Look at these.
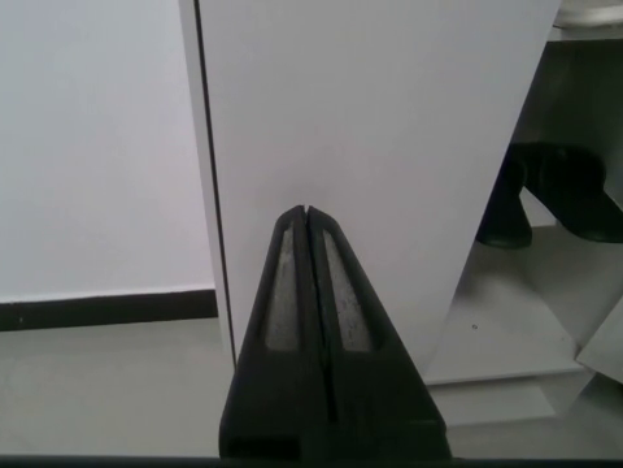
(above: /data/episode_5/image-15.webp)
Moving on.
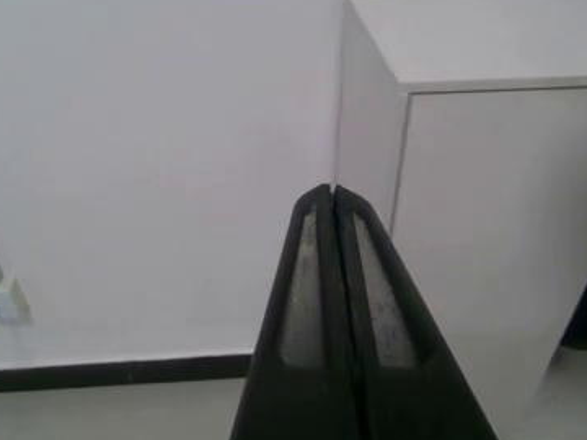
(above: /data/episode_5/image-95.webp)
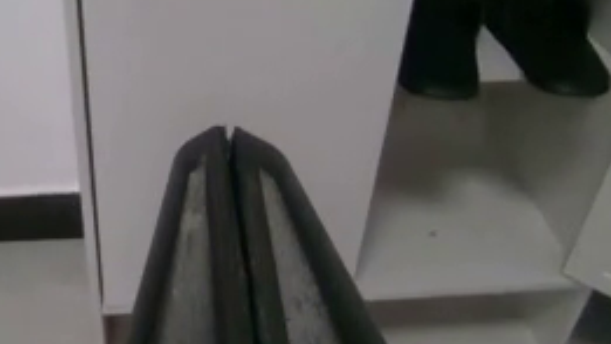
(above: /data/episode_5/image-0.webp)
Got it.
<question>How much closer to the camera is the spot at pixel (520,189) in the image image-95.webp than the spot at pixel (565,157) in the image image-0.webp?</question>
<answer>34.1 cm</answer>
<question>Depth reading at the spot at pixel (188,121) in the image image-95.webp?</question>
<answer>~77.7 cm</answer>
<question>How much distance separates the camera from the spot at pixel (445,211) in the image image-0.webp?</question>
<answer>~93.3 cm</answer>
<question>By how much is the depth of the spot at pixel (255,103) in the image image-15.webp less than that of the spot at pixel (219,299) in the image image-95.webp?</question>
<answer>70.1 cm</answer>
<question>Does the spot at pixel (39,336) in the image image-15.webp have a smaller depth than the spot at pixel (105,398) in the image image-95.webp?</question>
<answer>Yes</answer>
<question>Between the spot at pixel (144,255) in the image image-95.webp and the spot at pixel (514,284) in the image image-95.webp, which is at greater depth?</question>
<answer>The spot at pixel (144,255) in the image image-95.webp</answer>
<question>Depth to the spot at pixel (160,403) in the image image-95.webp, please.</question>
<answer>~110.1 cm</answer>
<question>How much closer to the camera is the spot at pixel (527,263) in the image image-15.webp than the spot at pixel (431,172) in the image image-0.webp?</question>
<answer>21.8 cm</answer>
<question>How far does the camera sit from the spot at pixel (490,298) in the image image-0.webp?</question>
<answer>~99.9 cm</answer>
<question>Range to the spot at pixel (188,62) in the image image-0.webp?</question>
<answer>~58.5 cm</answer>
